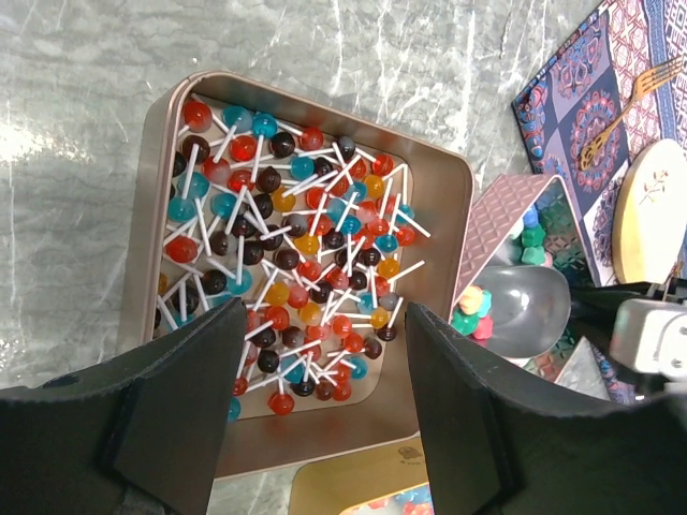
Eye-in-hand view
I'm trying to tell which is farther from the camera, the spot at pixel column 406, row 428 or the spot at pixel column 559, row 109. spot at pixel column 559, row 109
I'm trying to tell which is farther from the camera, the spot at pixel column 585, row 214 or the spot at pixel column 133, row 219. spot at pixel column 585, row 214
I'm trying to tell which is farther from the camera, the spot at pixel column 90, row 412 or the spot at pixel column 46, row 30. spot at pixel column 46, row 30
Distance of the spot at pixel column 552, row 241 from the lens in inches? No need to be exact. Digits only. 15
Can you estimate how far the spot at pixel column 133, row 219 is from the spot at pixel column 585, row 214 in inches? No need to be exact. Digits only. 18
